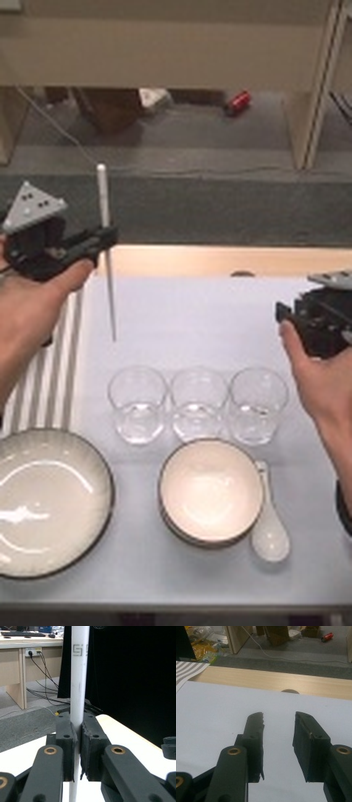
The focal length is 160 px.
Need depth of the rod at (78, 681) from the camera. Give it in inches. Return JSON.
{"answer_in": 3.3}
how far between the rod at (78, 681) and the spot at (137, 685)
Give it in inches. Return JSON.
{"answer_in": 47.7}
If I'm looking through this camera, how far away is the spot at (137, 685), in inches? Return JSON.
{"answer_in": 48.3}
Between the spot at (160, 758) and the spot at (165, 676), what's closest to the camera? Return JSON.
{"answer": "spot at (160, 758)"}
